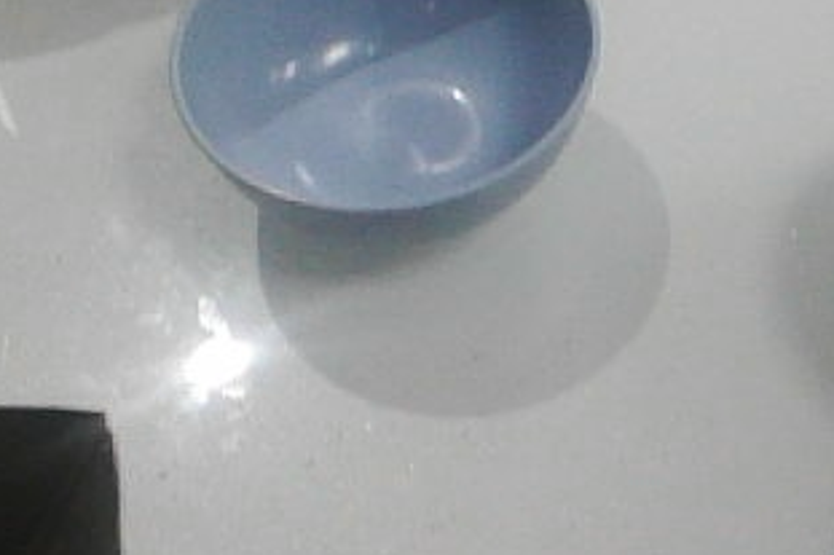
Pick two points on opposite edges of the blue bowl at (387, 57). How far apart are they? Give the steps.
Real size: about 13.1 cm
Edge pixels: (175, 57), (593, 57)
Size in pixels = 593 - 175 = 418 px
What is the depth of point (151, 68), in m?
0.485
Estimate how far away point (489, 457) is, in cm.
38.8
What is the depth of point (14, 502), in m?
0.094
